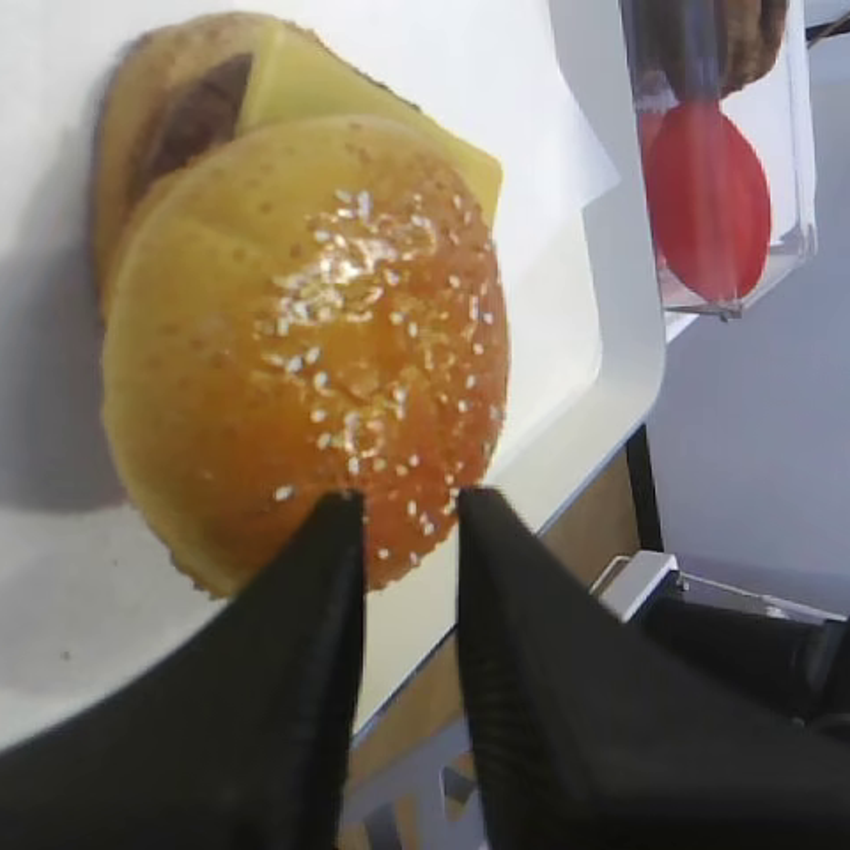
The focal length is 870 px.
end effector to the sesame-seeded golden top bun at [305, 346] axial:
2.3cm.
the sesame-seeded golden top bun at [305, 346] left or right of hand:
Left.
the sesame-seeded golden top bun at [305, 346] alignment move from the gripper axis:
Left by 1.6cm, then up by 2.7cm.
